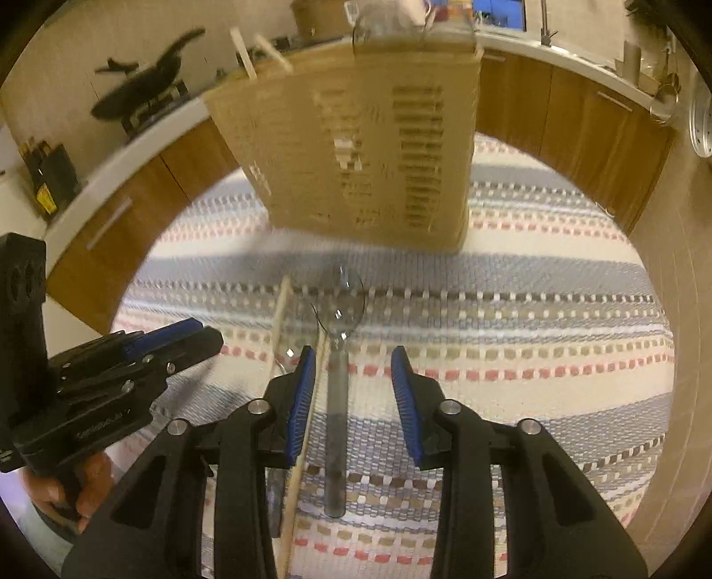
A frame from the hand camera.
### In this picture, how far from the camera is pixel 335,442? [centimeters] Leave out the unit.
15.0

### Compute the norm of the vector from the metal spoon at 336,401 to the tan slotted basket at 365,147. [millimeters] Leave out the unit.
155

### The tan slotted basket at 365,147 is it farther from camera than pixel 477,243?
No.

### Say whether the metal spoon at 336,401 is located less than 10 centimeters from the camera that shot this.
No.

